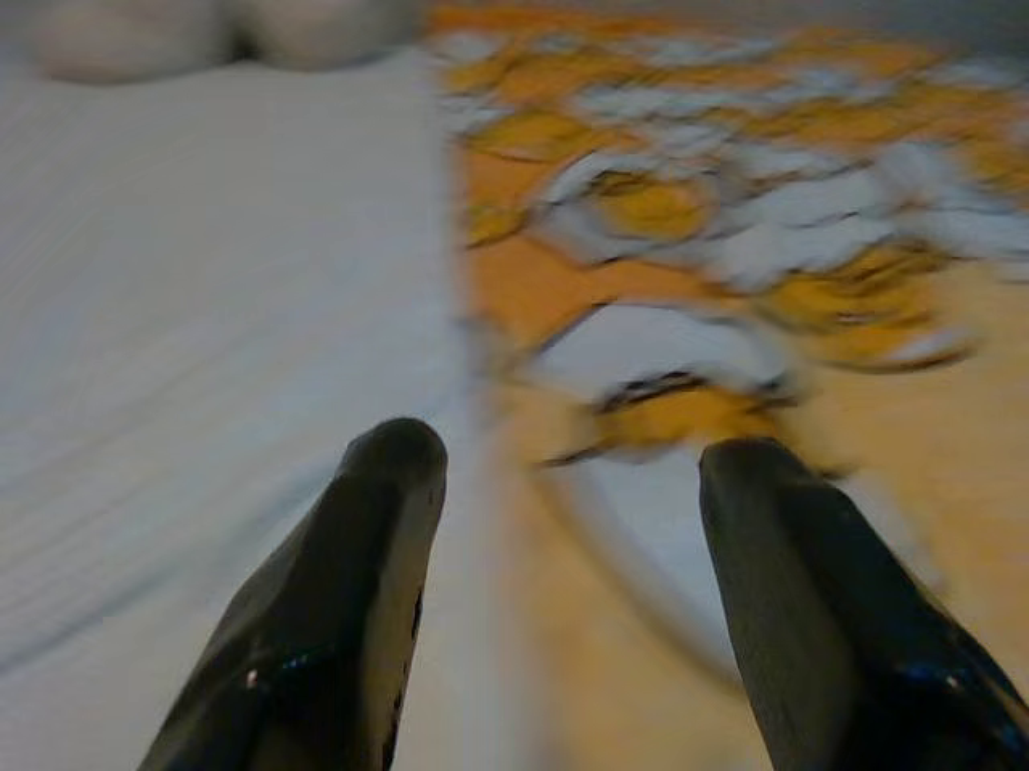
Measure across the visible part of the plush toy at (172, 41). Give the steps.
True span ≈ 48.1 cm
Edge pixels: (36, 41), (401, 41)
Span in pixels = 401 − 36 = 365 px
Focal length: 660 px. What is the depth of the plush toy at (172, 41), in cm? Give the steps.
Depth = focal length × true span ÷ span in pixels = 660 × 48.1 ÷ 365 = 87.0 cm
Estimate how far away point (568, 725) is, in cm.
22.3
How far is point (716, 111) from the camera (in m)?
0.72
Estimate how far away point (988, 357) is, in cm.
34.9
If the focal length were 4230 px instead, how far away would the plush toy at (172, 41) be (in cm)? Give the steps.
Depth = focal length × true span ÷ span in pixels = 4230 × 48.1 ÷ 365 = 557.4 cm
